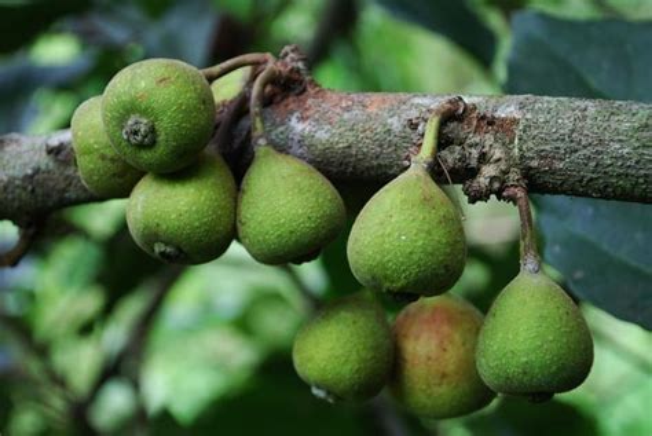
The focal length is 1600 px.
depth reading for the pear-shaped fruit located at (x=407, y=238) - 434 millimetres
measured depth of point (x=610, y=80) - 614 millimetres
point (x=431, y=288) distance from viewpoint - 443 millimetres
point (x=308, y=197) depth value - 456 millimetres
